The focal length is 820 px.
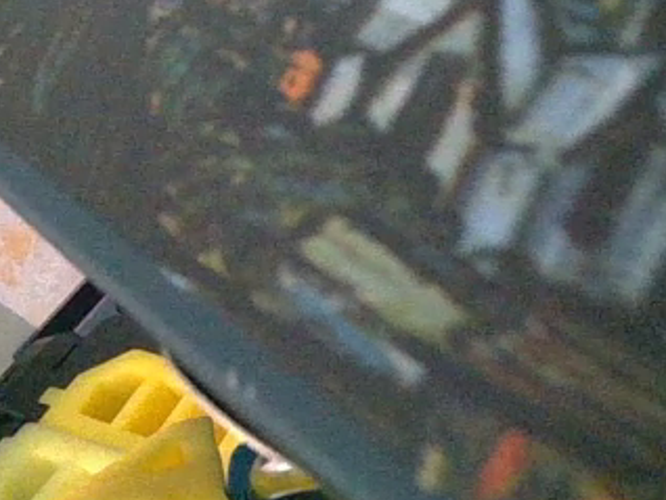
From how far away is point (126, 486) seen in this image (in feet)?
0.255

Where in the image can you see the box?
(574, 93)

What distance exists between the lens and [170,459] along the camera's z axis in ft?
0.276

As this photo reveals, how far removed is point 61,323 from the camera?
0.629 ft

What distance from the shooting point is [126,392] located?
15.1cm

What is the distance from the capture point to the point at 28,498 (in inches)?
5.53
